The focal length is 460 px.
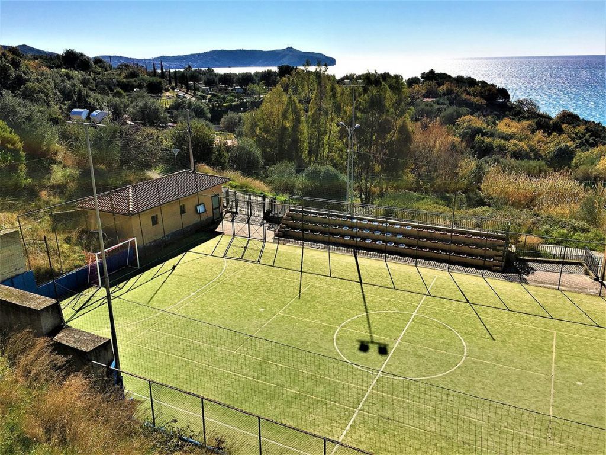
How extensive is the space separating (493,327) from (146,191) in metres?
18.1

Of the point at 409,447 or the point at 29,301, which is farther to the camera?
the point at 29,301

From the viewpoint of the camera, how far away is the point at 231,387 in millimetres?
13086

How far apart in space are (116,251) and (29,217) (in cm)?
630

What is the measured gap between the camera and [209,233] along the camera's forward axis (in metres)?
26.5

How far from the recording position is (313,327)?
16.5 meters

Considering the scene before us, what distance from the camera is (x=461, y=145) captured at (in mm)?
44750

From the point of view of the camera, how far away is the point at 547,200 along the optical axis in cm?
3102

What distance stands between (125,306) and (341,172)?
2214 cm

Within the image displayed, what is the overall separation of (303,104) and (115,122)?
16745 millimetres

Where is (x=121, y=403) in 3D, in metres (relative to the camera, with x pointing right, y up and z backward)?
(-4.52, -4.37, -11.39)

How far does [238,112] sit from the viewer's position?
73.6 m

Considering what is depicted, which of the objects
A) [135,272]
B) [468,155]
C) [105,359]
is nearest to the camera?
[105,359]

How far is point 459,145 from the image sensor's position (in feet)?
144

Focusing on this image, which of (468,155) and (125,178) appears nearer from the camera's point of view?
(125,178)

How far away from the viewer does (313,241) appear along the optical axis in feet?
83.3

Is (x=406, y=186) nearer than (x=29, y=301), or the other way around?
(x=29, y=301)

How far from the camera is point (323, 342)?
15.5m

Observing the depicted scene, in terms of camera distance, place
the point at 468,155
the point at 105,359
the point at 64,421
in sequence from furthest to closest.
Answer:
1. the point at 468,155
2. the point at 105,359
3. the point at 64,421

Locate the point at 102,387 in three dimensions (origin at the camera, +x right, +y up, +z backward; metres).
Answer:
(-5.21, -4.15, -11.93)

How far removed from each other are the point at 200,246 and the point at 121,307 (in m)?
7.23

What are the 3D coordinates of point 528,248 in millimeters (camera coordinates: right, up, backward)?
(11722, -1091, -23828)

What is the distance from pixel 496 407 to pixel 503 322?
17.4 feet
